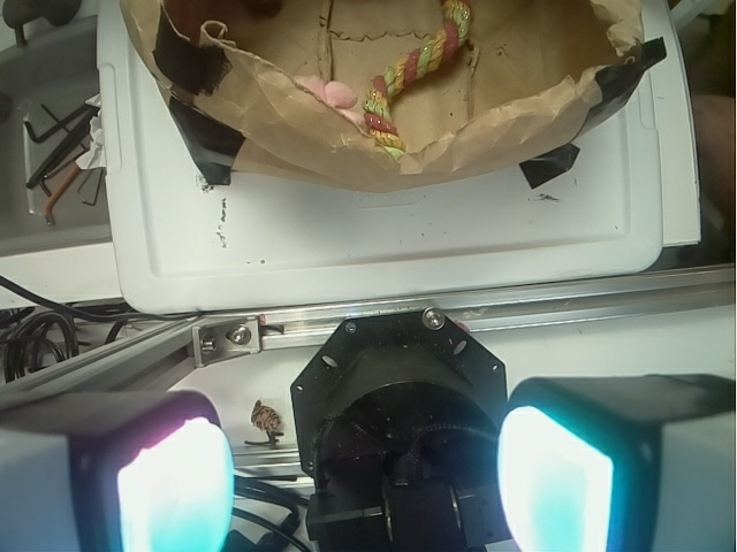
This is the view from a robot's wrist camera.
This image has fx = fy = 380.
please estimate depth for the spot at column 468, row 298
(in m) 0.280 metres
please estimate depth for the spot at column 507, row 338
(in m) 0.292 metres
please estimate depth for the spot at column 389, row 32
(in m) 0.249 metres
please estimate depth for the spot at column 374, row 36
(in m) 0.250 metres
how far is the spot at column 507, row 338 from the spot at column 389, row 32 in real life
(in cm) 23.7 centimetres
